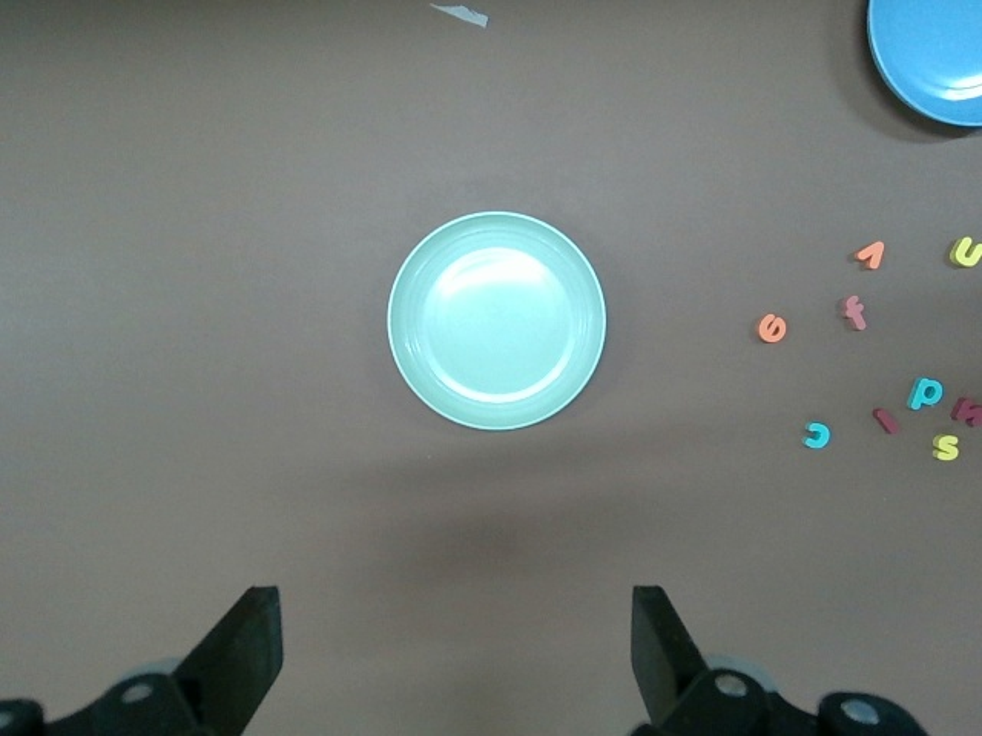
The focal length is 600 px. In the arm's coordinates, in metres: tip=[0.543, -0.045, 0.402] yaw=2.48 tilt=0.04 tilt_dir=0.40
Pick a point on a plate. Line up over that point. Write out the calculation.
Plate: at (496, 302)
Where the gripper would land: (494, 387)
Error right in the image ≈ 0.004 m
Error up in the image ≈ 0.079 m
Image right, in the arm's axes = (cos(yaw), sin(yaw)) = (cos(2.48), sin(2.48)) = (-0.789, 0.614)
Image up, in the arm's axes = (-sin(yaw), cos(yaw)) = (-0.614, -0.789)
Move = error right × image right + error up × image up = 0.004 × (-0.789, 0.614) + 0.079 × (-0.614, -0.789) = (-0.052, -0.060) m
Target = tip + move = (0.543, -0.045) + (-0.052, -0.060) = (0.491, -0.105) m
Length of the move = √((-0.052)² + (-0.060)²) = 0.079 m
Lined up already (within 0.02 m)? 0.079 ≥ 0.02, so no
